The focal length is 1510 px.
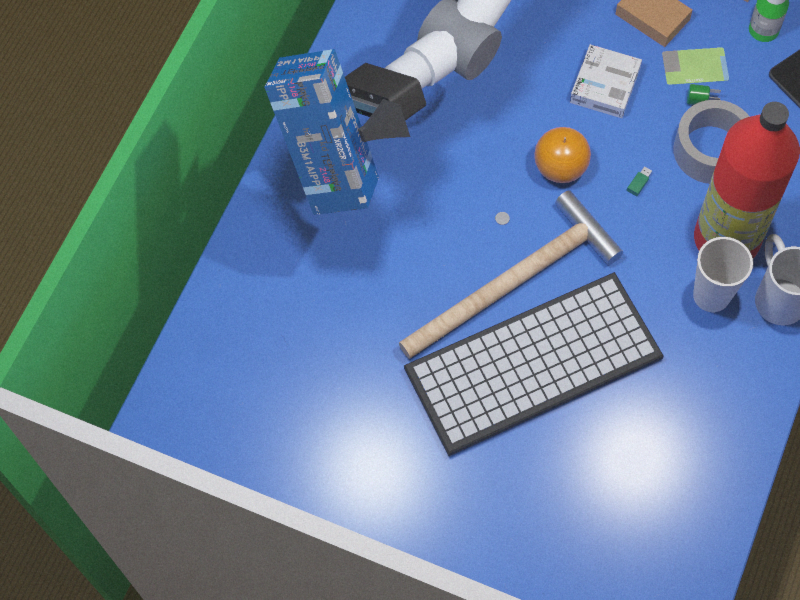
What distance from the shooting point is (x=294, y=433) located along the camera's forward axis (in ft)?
6.186

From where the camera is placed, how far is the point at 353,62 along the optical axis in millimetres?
2107

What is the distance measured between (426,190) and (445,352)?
0.241m

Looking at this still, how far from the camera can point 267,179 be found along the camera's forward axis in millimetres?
2034

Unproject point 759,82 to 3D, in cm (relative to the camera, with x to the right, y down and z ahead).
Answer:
(49.4, -29.9, 207.8)

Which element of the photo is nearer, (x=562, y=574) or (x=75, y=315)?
(x=562, y=574)

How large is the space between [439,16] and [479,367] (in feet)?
1.440

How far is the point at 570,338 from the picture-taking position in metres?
1.911

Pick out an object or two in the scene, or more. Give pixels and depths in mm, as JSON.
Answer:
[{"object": "plug", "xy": [639, 181], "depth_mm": 2008}, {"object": "cup", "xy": [721, 268], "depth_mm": 1926}]

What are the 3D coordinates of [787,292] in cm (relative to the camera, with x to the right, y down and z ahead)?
(47.3, -0.9, 184.6)

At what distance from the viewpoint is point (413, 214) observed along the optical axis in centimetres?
200.7

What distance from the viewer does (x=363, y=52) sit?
2114 mm

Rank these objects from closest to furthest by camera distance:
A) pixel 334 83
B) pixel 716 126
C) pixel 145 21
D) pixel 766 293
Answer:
pixel 334 83, pixel 766 293, pixel 716 126, pixel 145 21

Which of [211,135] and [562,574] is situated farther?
[211,135]

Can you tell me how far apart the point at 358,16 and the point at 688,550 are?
0.873 m

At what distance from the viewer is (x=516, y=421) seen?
1.871 m

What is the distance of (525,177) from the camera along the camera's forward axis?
2026 millimetres

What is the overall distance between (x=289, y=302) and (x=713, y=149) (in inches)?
23.89
